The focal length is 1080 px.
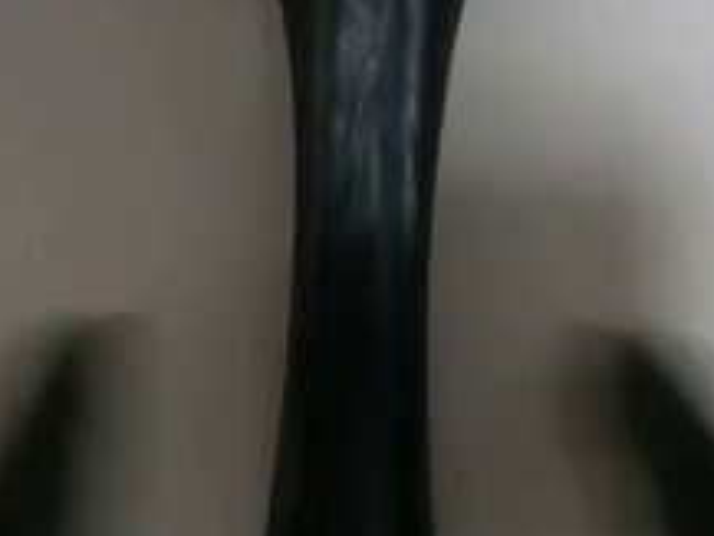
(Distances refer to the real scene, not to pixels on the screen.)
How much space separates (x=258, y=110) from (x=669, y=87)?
54 millimetres

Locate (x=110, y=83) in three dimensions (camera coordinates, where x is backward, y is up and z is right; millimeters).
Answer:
(-141, 24, -33)

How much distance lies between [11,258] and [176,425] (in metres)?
0.032

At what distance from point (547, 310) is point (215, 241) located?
0.046m

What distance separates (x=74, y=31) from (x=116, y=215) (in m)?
0.024

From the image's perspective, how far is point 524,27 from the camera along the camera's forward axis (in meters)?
0.143

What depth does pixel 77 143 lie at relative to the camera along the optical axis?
141 mm

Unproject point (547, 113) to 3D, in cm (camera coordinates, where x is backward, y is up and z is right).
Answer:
(-14.5, 2.0, 2.4)

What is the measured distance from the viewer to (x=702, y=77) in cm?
14.6

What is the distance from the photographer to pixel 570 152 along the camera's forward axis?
0.145m

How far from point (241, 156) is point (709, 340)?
2.66 inches

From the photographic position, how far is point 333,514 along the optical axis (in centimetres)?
12.9

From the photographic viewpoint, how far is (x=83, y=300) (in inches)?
5.62

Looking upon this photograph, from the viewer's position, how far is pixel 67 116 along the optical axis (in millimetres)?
141

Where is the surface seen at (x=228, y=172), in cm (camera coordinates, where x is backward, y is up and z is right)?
(-14.2, 1.2, -1.7)

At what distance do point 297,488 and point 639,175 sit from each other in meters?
0.061

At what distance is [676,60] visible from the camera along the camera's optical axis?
14.5 cm

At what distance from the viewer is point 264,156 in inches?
5.60
